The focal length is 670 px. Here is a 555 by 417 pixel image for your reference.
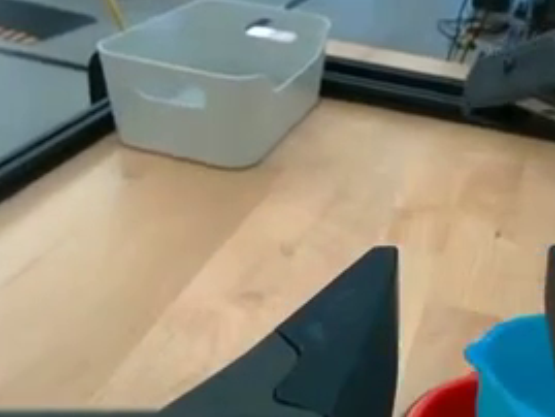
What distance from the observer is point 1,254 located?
45.1 cm

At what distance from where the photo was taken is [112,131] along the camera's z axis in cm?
60.3

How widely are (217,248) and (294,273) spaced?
0.06 meters

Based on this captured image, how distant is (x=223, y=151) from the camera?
0.54 meters

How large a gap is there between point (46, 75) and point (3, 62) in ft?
0.76

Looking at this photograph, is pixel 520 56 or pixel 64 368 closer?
pixel 520 56

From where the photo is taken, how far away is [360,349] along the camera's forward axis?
7.5cm

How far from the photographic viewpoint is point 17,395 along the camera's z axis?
13.96 inches

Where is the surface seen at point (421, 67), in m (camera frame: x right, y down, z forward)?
(0.168, -0.165, 0.756)

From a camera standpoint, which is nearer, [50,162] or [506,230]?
[506,230]

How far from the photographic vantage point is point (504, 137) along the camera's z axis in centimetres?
61.9

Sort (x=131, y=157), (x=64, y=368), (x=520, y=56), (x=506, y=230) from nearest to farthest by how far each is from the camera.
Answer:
(x=520, y=56)
(x=64, y=368)
(x=506, y=230)
(x=131, y=157)

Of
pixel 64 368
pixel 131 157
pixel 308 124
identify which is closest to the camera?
pixel 64 368

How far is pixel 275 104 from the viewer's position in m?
0.55

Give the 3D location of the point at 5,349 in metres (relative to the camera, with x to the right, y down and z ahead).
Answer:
(-0.136, 0.072, 0.381)

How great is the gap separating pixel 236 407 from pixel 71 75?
10.130 ft

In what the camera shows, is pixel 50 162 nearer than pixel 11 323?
No

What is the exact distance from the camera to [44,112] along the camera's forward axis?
8.703ft

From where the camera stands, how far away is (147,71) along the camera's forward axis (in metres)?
0.53

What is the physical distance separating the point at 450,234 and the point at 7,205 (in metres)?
0.31

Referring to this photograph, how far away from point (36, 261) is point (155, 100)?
160 millimetres

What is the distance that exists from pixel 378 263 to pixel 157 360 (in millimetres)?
293

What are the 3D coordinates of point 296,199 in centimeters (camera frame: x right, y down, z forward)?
(1.6, -0.7, 51.6)
